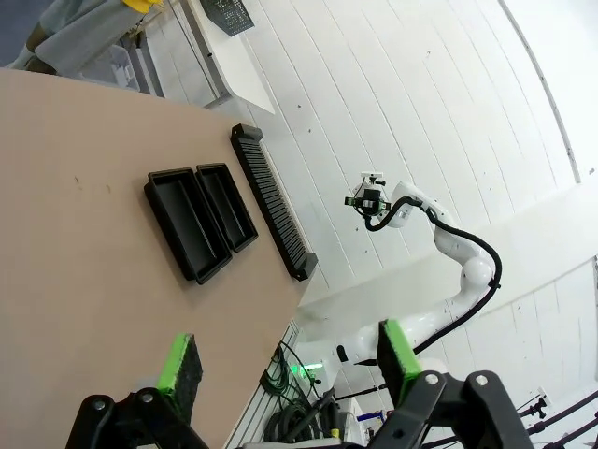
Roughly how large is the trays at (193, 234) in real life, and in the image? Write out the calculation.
Real span ≈ 18.9 cm
Edge pixels: (164, 171), (212, 276)
Span in pixels = √((212 − 164)² + (276 − 171)²) = 115 px
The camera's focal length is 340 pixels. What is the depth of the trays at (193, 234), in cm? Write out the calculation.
Distance = focal length × real span ÷ span in pixels = 340 × 18.9 ÷ 115 = 55.9 cm
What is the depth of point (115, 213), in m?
0.415
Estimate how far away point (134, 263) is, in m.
0.418
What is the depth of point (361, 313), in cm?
216.5
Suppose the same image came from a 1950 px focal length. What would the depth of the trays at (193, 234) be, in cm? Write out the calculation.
Distance = focal length × real span ÷ span in pixels = 1950 × 18.9 ÷ 115 = 320.5 cm
